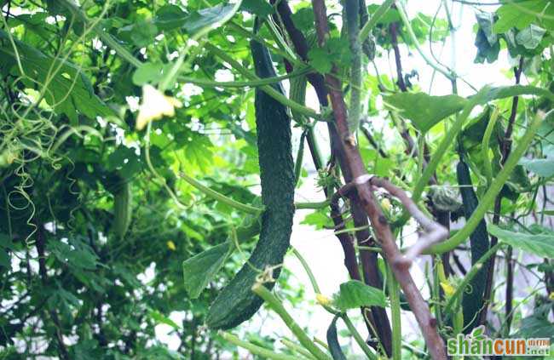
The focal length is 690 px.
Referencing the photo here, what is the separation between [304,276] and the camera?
101 inches

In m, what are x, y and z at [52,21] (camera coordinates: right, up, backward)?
(-0.41, 0.29, -1.26)

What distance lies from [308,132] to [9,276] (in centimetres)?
69

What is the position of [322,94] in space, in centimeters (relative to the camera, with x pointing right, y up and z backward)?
(5, 9, -72)

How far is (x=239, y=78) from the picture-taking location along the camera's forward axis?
130cm

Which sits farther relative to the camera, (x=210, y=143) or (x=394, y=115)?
(x=210, y=143)

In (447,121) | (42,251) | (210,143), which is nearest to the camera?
(447,121)

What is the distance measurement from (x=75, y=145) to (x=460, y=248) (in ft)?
2.43

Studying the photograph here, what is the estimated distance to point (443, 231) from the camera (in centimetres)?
49

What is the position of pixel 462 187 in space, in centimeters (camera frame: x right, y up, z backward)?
(22, -1, -83)

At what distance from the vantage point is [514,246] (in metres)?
0.64

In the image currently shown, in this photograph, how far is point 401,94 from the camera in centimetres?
61

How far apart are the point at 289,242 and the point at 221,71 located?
2.34 ft

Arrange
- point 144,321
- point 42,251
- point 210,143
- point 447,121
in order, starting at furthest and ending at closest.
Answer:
1. point 144,321
2. point 210,143
3. point 42,251
4. point 447,121

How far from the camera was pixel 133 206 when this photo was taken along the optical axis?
1524mm

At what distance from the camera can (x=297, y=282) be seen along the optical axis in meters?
2.23

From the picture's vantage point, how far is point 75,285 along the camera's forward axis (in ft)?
4.48

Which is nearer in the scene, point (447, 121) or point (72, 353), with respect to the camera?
point (447, 121)

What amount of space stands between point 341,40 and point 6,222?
2.25ft

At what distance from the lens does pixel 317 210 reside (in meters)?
0.98

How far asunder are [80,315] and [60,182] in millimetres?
309

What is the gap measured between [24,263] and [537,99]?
0.88 m

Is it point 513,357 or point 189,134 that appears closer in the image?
point 513,357
